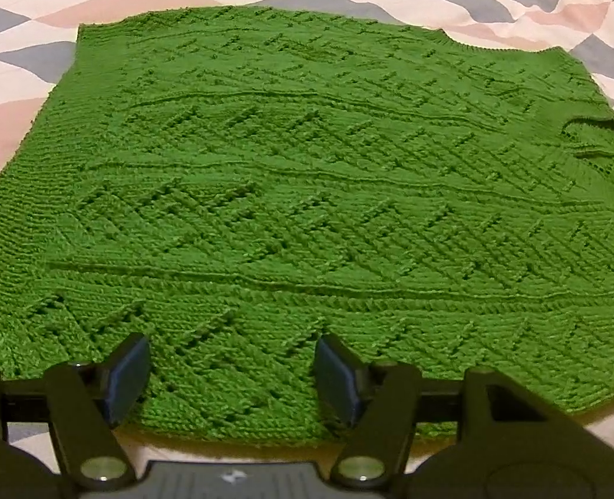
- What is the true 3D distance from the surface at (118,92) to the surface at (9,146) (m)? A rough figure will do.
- Approximately 0.08 m.
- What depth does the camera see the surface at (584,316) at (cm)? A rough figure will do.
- It's roughly 21 cm from the lens.
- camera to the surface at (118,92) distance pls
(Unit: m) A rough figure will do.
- Looks like 0.27 m.
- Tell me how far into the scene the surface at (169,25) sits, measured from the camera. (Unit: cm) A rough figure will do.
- That's 36 cm.
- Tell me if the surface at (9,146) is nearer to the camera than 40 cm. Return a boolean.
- True
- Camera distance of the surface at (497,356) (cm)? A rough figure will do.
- I'd say 18 cm.
